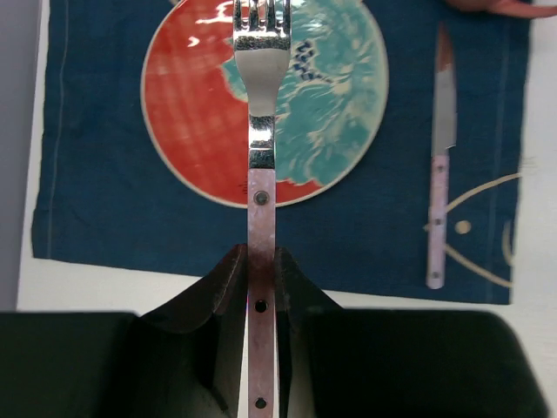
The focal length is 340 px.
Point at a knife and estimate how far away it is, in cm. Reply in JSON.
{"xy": [439, 174], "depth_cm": 29.4}
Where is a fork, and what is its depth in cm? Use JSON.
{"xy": [261, 131], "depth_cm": 13.9}
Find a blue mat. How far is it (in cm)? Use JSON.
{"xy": [104, 218], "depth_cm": 33.7}
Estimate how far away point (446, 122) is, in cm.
29.5
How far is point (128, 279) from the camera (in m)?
0.336
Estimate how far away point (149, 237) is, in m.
0.331
